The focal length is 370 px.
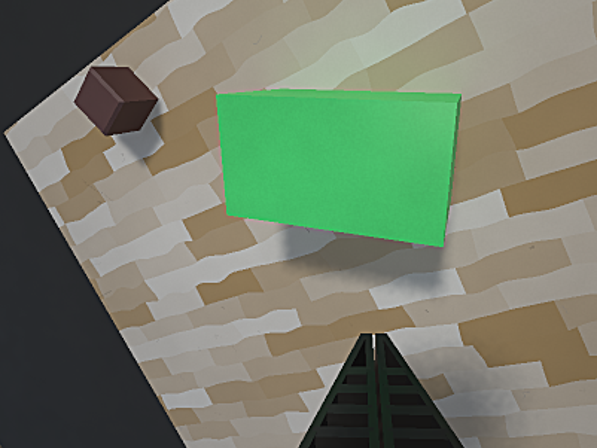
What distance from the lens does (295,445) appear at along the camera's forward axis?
0.23m

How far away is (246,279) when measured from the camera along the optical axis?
0.665 feet

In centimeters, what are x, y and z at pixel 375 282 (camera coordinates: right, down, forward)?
(3.7, 2.6, 16.9)

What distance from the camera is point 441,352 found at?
0.17 metres

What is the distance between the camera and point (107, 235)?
237mm

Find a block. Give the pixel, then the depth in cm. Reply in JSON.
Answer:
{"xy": [341, 160], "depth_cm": 10.7}

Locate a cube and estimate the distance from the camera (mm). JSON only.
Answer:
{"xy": [115, 100], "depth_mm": 166}

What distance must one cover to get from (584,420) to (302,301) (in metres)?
0.13

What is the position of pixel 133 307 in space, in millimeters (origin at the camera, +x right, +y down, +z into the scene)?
(-100, 49, 252)

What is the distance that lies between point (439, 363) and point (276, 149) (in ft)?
0.42

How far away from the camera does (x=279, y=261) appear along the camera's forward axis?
7.43 inches

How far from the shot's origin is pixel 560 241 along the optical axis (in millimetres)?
128

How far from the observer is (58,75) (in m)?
0.21

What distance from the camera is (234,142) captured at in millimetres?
121
